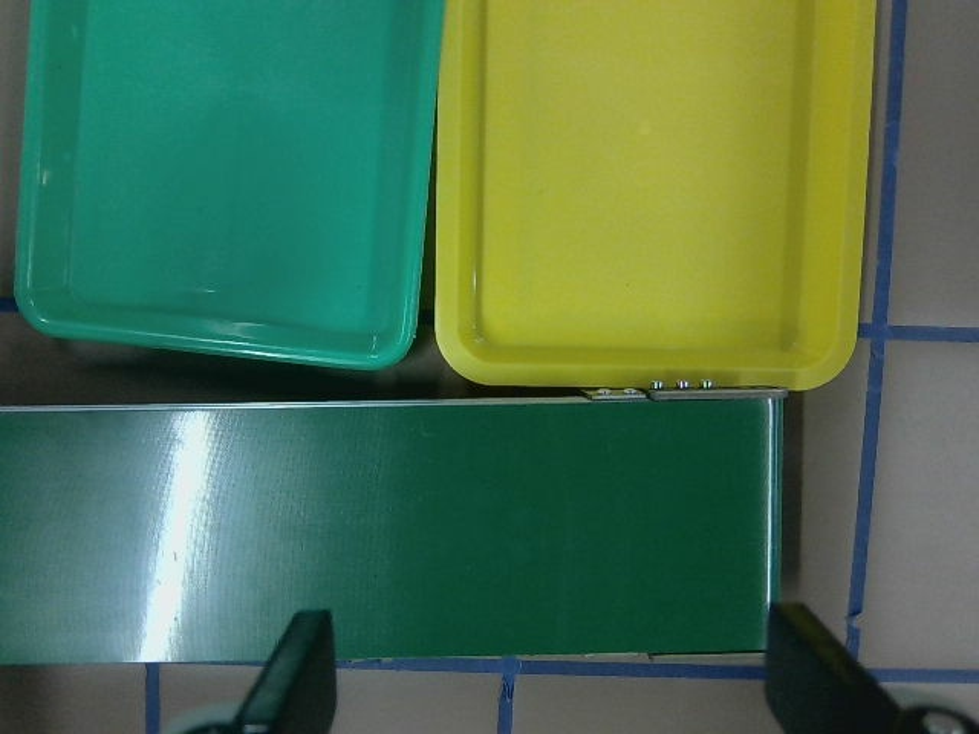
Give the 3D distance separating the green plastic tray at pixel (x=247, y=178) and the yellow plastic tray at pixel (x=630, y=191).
24.9 centimeters

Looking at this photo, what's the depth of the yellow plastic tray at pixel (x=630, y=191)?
46.2 centimeters

